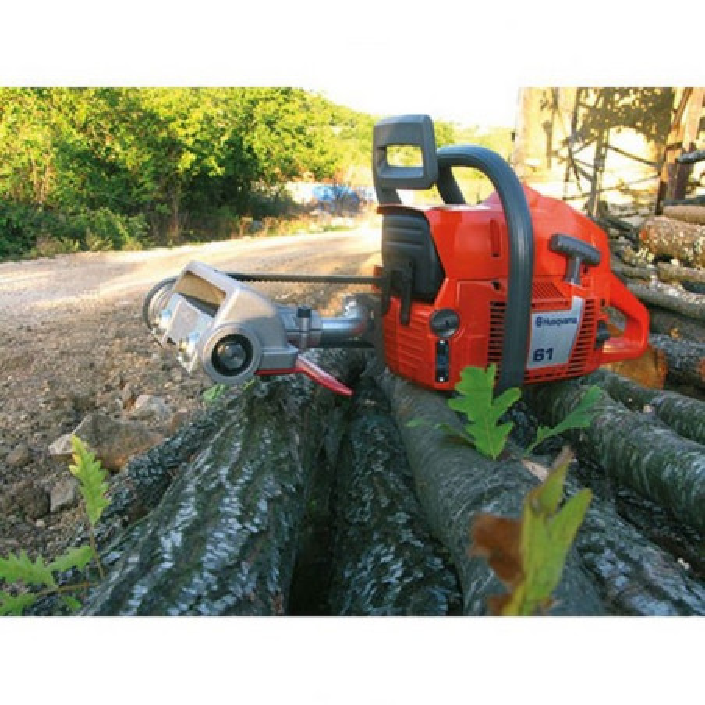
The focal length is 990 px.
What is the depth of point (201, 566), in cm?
108.7
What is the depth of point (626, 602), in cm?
109.9
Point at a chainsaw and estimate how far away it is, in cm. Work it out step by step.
Position in the image: (425, 289)
Edges: (148, 317), (607, 265)
Size in pixels = √((607 − 148)² + (317 − 265)²) = 462 px
Actual size ≈ 67.7 cm
Depth = focal length × actual size / size in pixels = 990 × 67.7 / 462 = 145.1 cm
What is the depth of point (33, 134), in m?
1.671
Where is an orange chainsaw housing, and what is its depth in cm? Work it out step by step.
Position in the image: (488, 298)
Edges: (392, 295), (644, 308)
Size in pixels = √((644 − 392)² + (308 − 295)²) = 252 px
Actual size ≈ 38.0 cm
Depth = focal length × actual size / size in pixels = 990 × 38.0 / 252 = 149.3 cm
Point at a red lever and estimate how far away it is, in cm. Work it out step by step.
Position in the image: (312, 375)
Edges: (259, 370), (351, 390)
Size in pixels = √((351 − 259)² + (390 − 370)²) = 94 px
Actual size ≈ 13.1 cm
Depth = focal length × actual size / size in pixels = 990 × 13.1 / 94 = 138.0 cm
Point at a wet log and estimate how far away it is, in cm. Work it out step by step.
Position in the image: (226, 507)
Edges: (142, 613), (351, 354)
Size in pixels = √((351 − 142)² + (613 − 354)²) = 333 px
Actual size ≈ 40.2 cm
Depth = focal length × actual size / size in pixels = 990 × 40.2 / 333 = 119.5 cm
